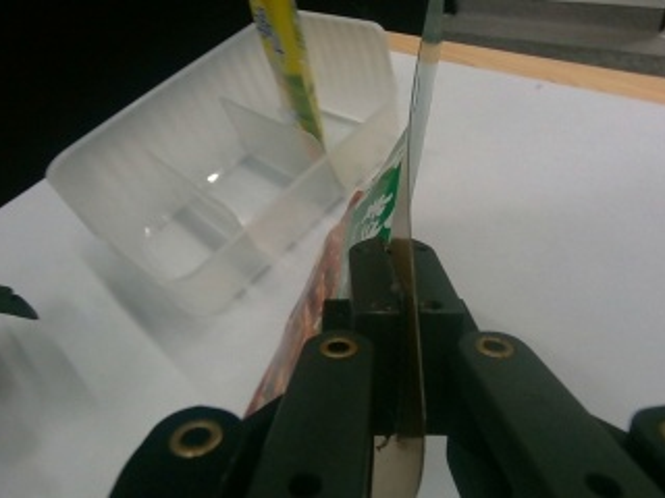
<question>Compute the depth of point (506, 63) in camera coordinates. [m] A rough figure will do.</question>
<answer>0.44 m.</answer>
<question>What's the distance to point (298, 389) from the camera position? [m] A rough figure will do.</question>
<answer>0.06 m.</answer>
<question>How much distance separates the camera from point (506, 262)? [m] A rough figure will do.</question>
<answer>0.27 m.</answer>
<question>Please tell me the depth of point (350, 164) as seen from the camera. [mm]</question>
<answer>331 mm.</answer>
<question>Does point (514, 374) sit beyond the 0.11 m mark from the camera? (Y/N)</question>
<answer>N.</answer>
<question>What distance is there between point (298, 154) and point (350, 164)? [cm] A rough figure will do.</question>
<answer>4 cm.</answer>
